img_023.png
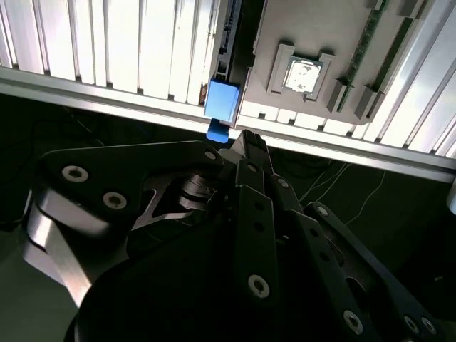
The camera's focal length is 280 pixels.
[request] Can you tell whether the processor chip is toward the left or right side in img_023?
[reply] right
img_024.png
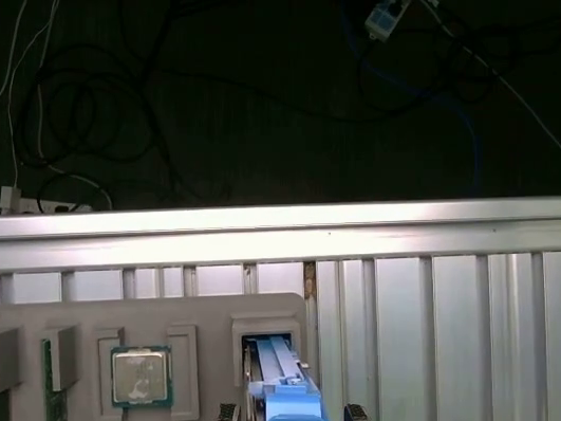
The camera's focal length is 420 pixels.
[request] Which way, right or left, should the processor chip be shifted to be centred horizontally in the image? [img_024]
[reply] right
